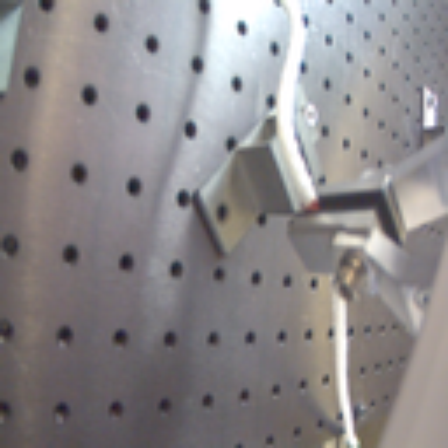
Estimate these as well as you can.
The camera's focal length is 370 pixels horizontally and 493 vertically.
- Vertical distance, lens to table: 15 cm
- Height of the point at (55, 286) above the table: 0 cm
